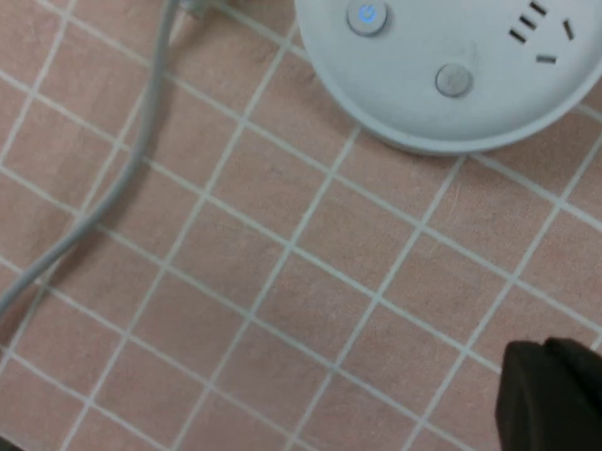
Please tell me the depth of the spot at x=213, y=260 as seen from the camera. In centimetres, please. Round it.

Approximately 28cm

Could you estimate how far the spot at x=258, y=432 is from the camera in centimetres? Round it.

Approximately 28cm

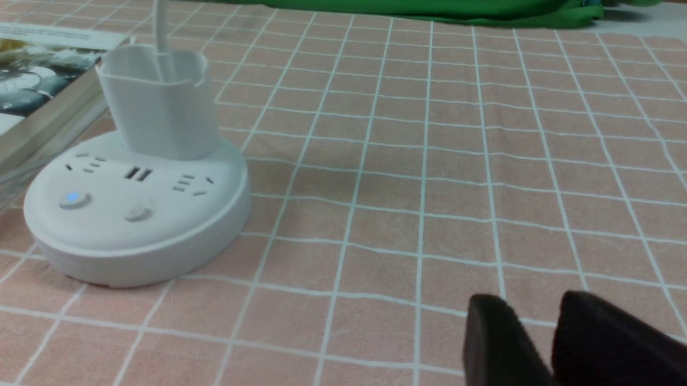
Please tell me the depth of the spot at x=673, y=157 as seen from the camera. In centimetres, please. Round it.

Approximately 38cm

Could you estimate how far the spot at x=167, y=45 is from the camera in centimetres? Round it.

Approximately 29cm

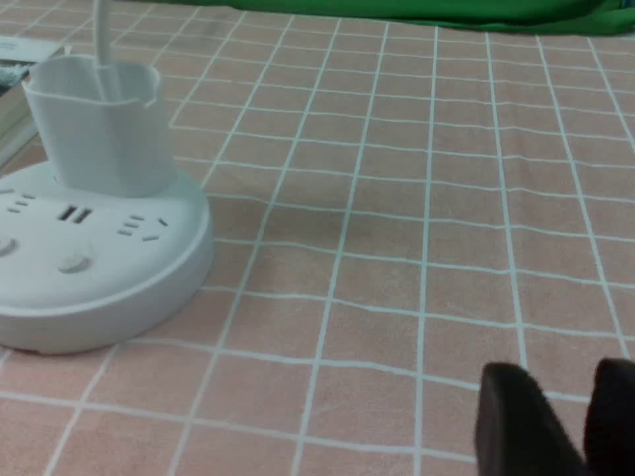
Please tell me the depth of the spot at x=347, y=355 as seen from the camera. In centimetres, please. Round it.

Approximately 27cm

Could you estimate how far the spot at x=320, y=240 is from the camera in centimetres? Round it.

Approximately 34cm

